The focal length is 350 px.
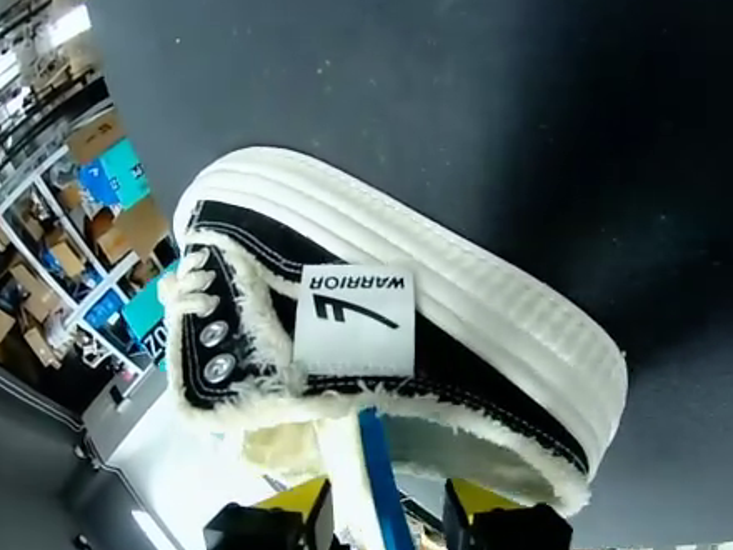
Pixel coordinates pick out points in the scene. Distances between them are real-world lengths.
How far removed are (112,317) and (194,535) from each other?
229.7cm

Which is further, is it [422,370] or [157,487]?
[157,487]

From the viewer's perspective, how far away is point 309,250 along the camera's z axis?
0.410 feet

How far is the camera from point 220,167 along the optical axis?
159 mm

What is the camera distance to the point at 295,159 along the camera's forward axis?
0.477 feet

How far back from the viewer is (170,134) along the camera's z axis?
0.247 m

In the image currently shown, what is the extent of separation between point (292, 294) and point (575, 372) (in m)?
0.095

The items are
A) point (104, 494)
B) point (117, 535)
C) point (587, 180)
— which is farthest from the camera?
point (104, 494)

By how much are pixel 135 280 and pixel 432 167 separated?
3248 millimetres

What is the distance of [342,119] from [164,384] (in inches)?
162.75

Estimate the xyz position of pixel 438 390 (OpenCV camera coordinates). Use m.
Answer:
(0.020, 0.032, 0.092)

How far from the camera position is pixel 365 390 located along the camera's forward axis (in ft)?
0.304

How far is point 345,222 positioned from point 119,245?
2.965 m

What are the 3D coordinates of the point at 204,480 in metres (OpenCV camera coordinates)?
(-1.716, 2.008, 2.848)

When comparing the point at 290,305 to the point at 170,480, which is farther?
the point at 170,480

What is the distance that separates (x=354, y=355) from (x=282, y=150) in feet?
0.332

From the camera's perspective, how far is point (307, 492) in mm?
82

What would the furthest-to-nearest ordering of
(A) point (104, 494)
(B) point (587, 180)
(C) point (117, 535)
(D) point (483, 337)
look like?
(A) point (104, 494) > (C) point (117, 535) > (D) point (483, 337) > (B) point (587, 180)

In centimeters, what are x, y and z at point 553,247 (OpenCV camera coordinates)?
(5.6, -1.0, 9.5)

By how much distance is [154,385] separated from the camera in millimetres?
3301

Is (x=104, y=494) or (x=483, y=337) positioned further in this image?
(x=104, y=494)

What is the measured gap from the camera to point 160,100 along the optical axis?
21.8cm

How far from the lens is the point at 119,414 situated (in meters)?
2.972
